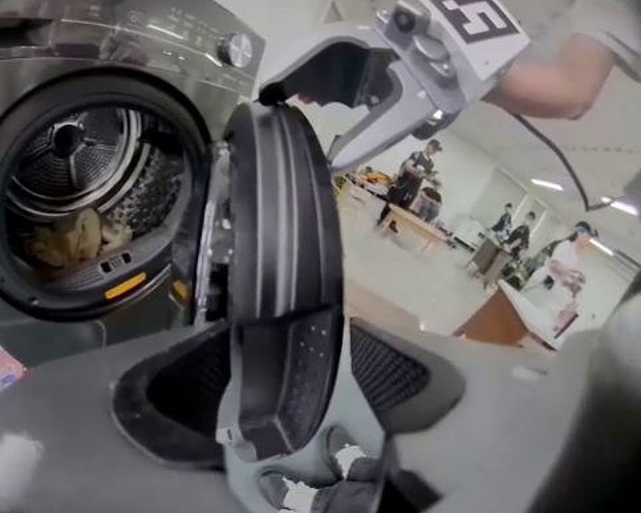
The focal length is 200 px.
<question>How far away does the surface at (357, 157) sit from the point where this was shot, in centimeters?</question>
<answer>The estimated depth of the surface at (357, 157) from the camera is 12.1 centimeters.</answer>
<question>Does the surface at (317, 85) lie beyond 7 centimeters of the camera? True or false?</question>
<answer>True.</answer>
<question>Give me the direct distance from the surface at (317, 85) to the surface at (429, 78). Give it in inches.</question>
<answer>Taking depth into account, the surface at (317, 85) and the surface at (429, 78) are 3.7 inches apart.</answer>
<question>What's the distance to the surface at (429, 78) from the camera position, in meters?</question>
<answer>Measured from the camera, the surface at (429, 78) is 0.098 meters away.</answer>
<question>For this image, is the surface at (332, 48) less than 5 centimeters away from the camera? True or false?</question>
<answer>False.</answer>
